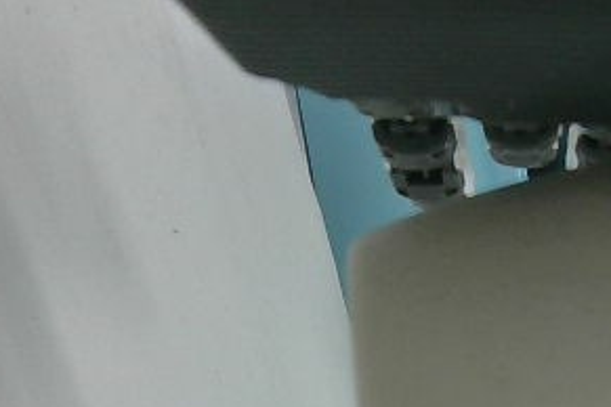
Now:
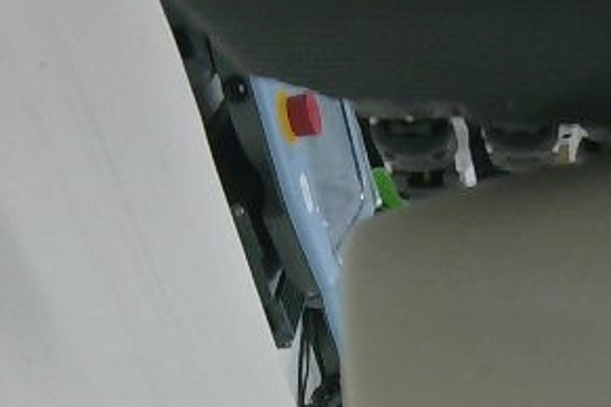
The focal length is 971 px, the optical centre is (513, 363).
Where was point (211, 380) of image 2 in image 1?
out of view
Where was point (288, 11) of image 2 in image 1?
on the gripper
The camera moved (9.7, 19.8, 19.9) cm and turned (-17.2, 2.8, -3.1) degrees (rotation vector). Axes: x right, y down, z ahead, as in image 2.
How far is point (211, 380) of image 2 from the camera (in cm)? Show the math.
In image 1: out of view, so can't triangulate
Depth by eye ≈ 48.7 cm
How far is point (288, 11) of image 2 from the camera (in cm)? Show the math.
In image 1: it moves with the camera, so can't triangulate
Depth by eye ≈ 8.3 cm
